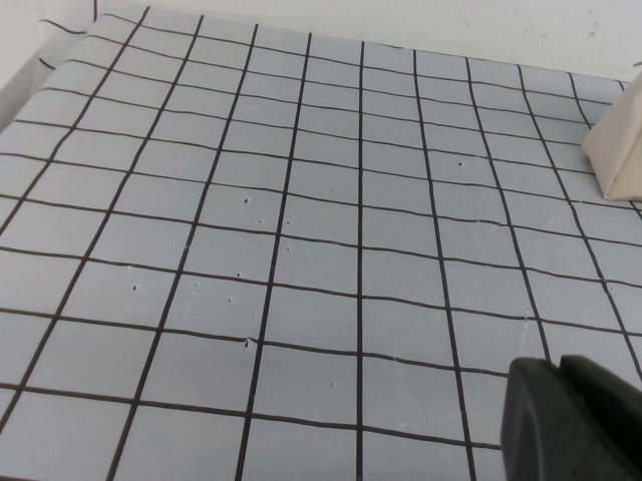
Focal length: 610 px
Input: Is the camera more than 200 mm away from the spot at pixel (550, 282)? Answer in JSON.
Output: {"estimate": true}
Input: In the actual world, the spot at pixel (521, 187) is how far from the spot at pixel (286, 152), in mm? Answer in JSON.
Output: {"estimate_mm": 208}
Input: Tell me how far into the scene the spot at pixel (286, 152) sits, measured from the camera. I need it in mm. Answer in JSON.
Output: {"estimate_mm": 517}
